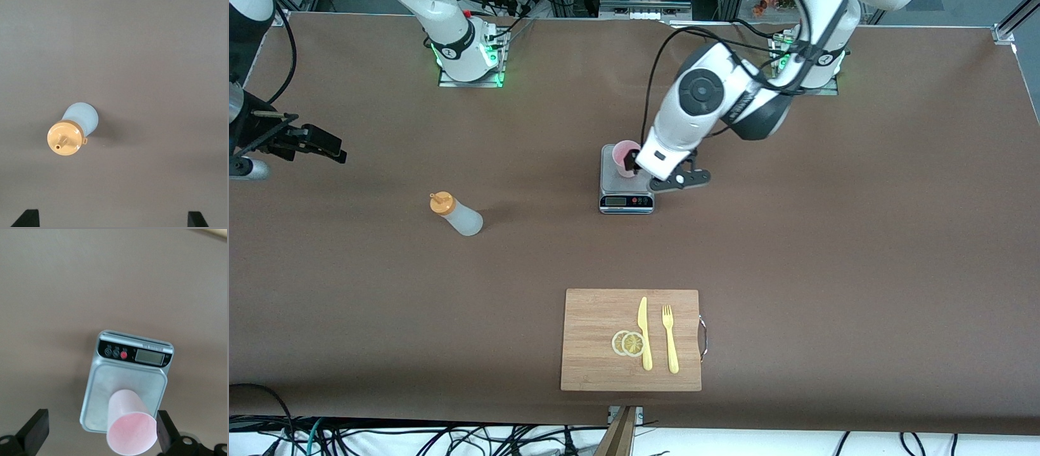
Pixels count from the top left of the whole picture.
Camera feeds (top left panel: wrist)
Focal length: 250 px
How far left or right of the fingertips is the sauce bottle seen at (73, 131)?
Left 7 cm.
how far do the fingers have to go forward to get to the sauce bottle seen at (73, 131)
22 cm.
